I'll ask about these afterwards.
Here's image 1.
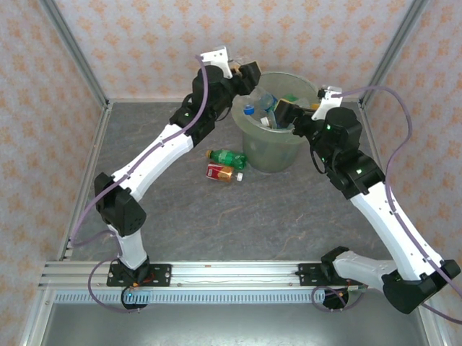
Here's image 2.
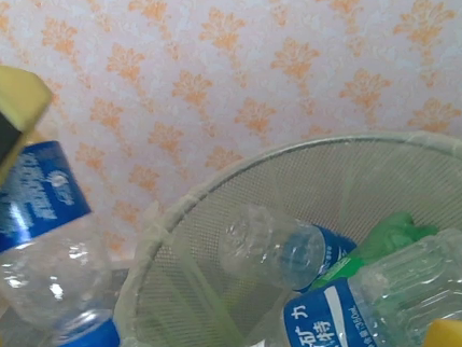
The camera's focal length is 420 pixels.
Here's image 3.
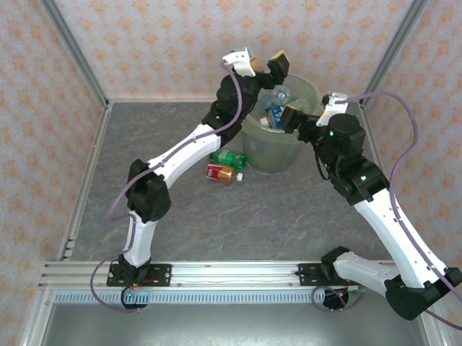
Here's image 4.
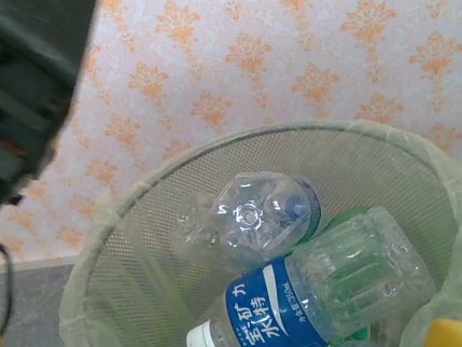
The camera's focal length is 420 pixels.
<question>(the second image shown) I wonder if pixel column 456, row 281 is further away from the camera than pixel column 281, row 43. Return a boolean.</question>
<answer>False</answer>
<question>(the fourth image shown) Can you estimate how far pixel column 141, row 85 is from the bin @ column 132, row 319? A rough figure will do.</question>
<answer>It comes to 34 centimeters.</answer>
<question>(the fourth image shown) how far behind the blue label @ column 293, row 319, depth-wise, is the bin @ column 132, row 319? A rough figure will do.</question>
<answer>About 8 centimeters further away.</answer>
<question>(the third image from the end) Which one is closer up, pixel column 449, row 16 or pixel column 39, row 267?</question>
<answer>It's pixel column 39, row 267.</answer>
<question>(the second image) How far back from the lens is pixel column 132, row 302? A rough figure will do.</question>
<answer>Maybe 29 centimeters.</answer>
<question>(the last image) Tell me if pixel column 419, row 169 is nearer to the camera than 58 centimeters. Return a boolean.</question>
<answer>True</answer>
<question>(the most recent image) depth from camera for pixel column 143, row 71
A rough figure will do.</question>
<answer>Roughly 56 centimeters.</answer>
